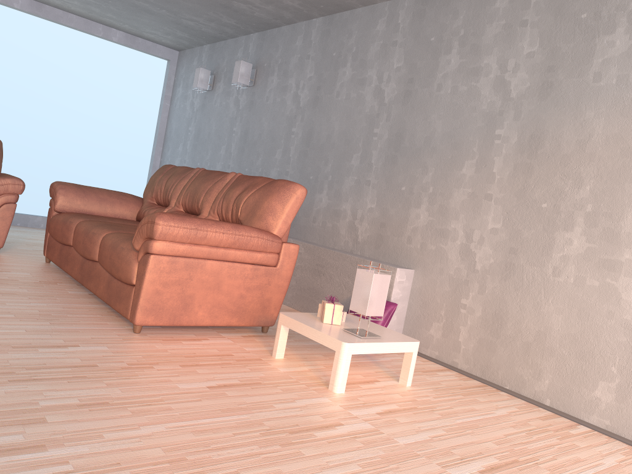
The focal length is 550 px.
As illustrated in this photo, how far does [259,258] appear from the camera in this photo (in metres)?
3.17

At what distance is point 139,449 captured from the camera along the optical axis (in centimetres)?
167

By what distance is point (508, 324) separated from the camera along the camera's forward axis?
3.12 meters

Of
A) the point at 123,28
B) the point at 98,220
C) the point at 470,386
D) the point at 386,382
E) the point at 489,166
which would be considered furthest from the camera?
the point at 123,28

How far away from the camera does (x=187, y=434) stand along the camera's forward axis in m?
1.83

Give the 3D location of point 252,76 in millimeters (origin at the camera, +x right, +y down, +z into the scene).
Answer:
(-647, -1628, 5542)

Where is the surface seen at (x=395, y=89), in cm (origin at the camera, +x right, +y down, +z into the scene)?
(58, -108, 400)

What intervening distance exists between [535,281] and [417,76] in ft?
5.53

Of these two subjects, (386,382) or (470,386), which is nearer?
(386,382)

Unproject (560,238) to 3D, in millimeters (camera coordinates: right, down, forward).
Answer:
(1314, 8, 2945)

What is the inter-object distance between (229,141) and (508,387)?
385cm

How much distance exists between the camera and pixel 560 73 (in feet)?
10.0

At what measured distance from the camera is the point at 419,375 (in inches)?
122

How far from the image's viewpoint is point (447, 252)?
11.5ft

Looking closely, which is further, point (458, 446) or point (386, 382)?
point (386, 382)

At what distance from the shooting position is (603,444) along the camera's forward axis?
251 centimetres

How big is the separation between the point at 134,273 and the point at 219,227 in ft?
1.66

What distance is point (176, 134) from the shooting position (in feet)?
22.3

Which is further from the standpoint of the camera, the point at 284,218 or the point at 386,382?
the point at 284,218

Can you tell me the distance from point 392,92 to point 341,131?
568 millimetres

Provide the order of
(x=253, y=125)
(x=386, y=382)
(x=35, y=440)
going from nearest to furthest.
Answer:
(x=35, y=440) → (x=386, y=382) → (x=253, y=125)

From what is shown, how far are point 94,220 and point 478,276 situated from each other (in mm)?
2652

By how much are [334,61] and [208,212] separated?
5.77ft
